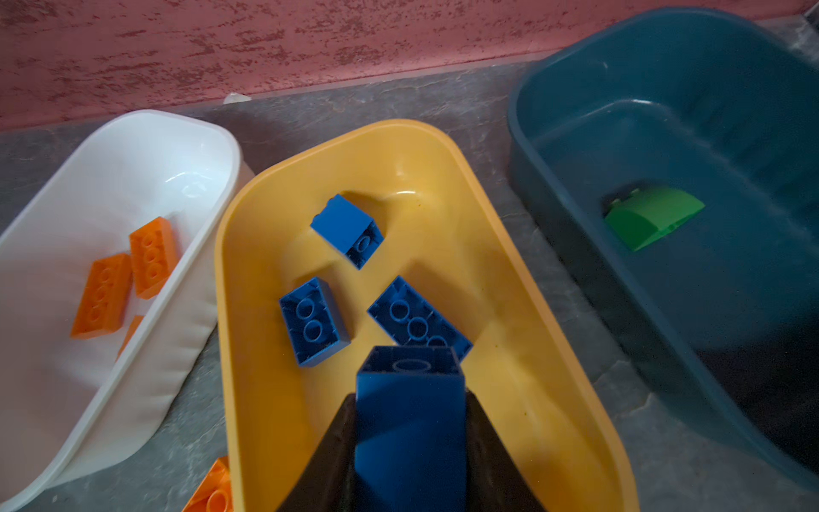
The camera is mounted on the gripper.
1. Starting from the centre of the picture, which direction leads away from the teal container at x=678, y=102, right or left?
left
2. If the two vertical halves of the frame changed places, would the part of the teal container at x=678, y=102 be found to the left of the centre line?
yes
